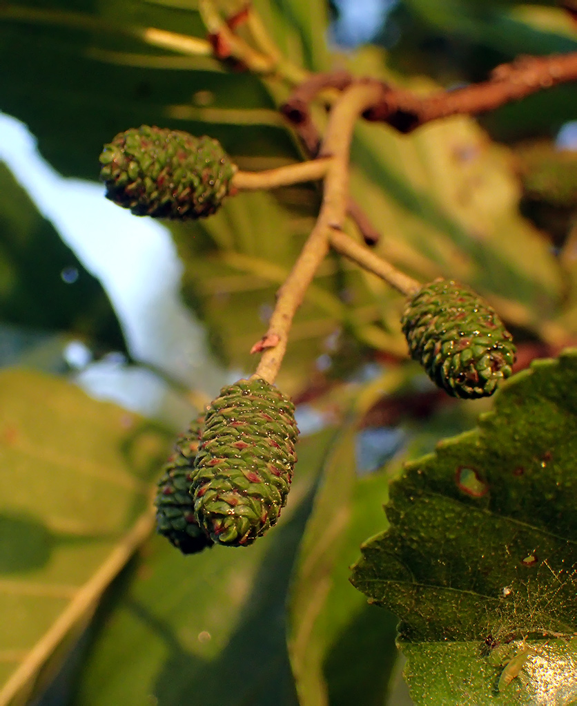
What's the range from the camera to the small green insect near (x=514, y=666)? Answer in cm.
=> It's roughly 10.6 centimeters from the lens.
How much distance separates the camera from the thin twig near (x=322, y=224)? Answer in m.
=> That's 0.117 meters.
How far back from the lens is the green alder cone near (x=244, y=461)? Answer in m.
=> Maybe 0.098 meters.
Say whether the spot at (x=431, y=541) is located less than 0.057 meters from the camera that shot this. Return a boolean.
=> false
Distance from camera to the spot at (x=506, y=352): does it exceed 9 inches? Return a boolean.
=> false
